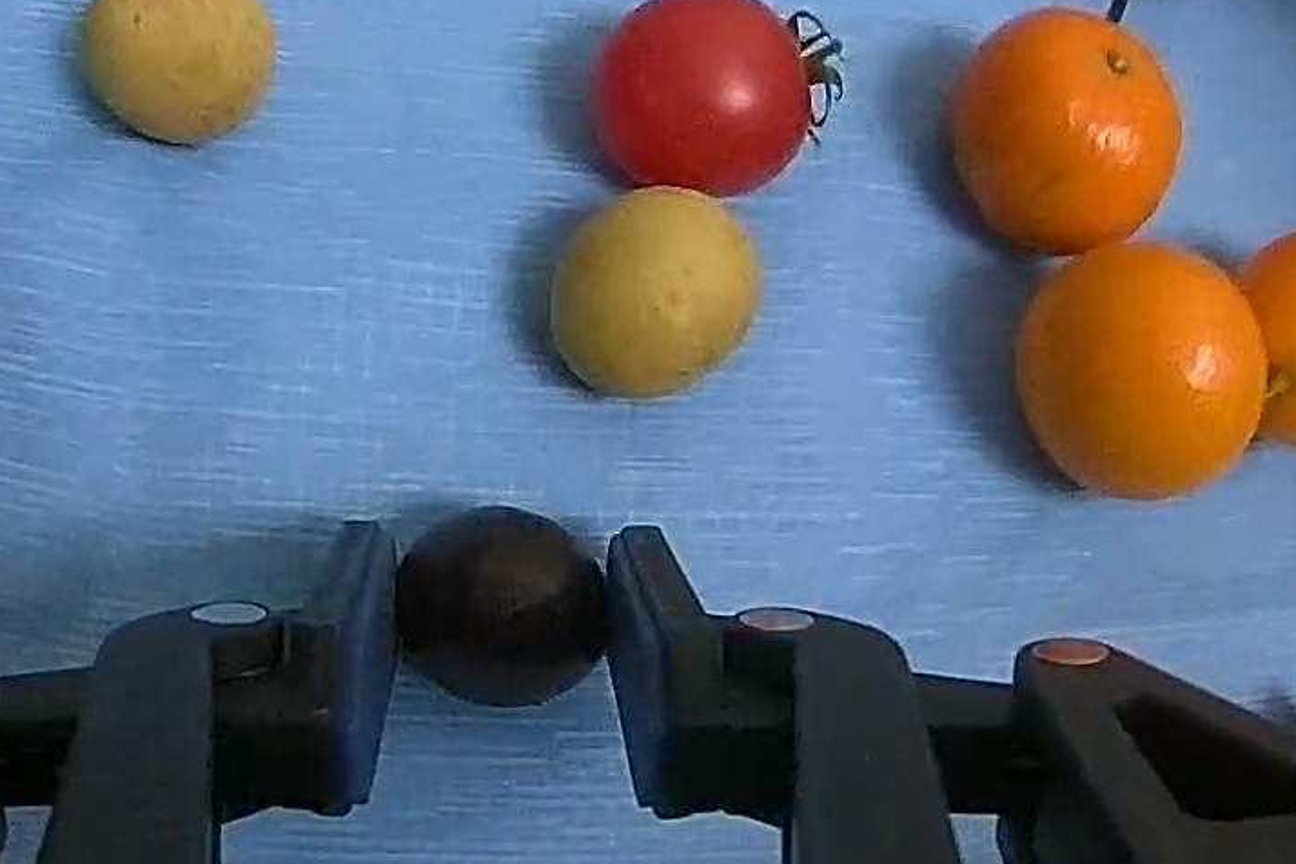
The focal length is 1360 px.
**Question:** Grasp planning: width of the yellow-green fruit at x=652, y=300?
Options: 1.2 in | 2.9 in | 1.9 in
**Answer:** 1.2 in

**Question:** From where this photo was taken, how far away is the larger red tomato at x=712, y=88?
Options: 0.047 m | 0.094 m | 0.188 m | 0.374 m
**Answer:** 0.188 m

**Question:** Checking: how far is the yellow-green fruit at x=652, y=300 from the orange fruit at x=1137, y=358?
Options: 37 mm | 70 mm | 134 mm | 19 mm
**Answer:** 70 mm

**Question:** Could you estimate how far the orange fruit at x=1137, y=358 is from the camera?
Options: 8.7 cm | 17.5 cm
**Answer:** 17.5 cm

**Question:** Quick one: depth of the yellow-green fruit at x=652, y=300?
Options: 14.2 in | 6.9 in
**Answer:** 6.9 in

